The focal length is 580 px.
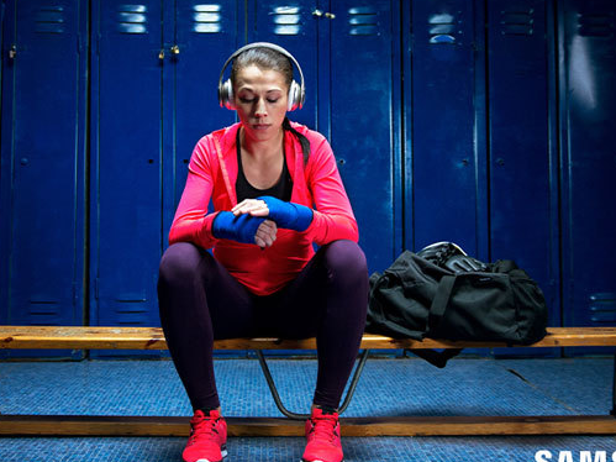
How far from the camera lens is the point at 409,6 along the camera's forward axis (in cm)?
319

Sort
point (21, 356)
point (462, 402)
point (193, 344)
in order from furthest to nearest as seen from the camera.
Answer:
point (21, 356) > point (462, 402) > point (193, 344)

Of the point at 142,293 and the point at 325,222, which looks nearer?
the point at 325,222

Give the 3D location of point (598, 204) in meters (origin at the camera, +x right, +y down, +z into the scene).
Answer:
(1.59, -0.15, 3.26)

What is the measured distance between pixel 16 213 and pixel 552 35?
3100 mm

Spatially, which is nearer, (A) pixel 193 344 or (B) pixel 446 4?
(A) pixel 193 344

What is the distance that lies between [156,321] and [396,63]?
1.93m

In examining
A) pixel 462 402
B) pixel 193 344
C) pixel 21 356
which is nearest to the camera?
pixel 193 344

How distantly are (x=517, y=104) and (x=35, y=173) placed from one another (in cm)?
267

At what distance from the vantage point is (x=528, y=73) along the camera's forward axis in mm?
3244

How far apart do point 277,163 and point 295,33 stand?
168 centimetres

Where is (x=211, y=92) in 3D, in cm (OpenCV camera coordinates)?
(-53, -76, 311)

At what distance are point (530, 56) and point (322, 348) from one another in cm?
244

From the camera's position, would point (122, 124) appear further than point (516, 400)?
Yes

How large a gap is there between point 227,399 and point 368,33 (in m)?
2.07

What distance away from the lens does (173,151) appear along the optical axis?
3101mm

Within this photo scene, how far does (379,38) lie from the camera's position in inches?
125

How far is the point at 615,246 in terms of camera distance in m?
3.27

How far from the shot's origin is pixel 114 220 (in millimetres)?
3067

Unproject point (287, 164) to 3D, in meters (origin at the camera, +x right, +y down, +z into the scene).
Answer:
(-0.06, -0.20, 1.72)

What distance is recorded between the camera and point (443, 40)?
10.5ft

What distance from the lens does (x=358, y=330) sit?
1555 mm

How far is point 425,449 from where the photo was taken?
178 cm
